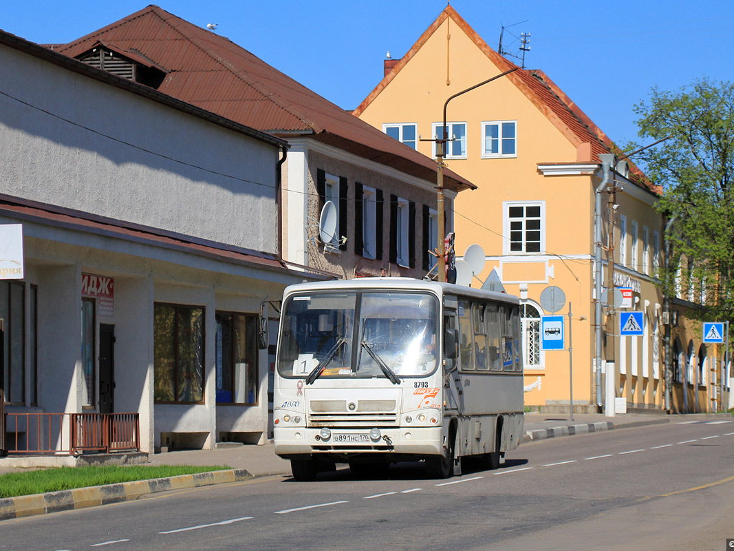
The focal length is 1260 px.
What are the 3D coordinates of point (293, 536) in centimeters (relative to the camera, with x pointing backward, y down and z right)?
(-1084, 225, -63)

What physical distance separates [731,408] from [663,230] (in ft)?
29.9

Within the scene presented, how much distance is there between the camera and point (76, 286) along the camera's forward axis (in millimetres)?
19946

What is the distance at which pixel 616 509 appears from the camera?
13267 mm

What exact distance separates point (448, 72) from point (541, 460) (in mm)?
29753

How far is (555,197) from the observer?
48.8 m

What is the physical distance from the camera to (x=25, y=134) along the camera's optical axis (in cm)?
1927

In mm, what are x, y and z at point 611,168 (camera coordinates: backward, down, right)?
(-46022, -3925, 8985)

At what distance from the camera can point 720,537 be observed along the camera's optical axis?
10.7 m

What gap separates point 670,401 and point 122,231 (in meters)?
41.7

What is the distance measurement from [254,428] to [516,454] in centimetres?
576

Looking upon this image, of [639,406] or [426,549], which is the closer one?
[426,549]

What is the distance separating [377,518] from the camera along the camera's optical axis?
1219 cm

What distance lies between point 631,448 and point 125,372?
10.0 m

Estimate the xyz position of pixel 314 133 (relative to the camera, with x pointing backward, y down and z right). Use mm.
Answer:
(-28672, -3223, -1207)

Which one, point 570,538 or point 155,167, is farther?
point 155,167

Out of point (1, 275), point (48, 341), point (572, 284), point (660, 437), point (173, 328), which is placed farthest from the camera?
point (572, 284)

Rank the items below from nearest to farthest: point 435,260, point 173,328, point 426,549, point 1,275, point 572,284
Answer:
point 426,549
point 1,275
point 173,328
point 435,260
point 572,284

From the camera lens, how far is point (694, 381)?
64556mm

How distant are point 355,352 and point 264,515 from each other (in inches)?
185

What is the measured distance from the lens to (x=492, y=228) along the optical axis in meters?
49.3

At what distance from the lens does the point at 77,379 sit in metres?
19.8

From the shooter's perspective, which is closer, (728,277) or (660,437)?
(660,437)
